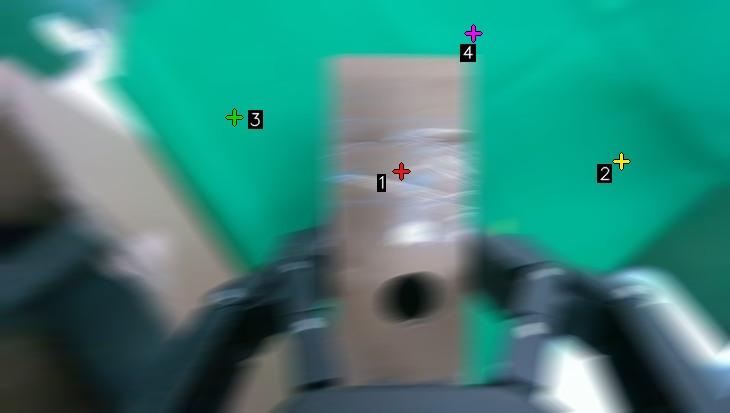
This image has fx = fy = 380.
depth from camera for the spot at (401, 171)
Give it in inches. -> 5.7
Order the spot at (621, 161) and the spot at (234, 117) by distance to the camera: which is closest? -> spot at (234, 117)
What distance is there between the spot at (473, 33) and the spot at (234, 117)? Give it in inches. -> 11.7
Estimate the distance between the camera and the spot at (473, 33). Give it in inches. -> 17.6
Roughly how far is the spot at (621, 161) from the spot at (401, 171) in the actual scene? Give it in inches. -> 17.8
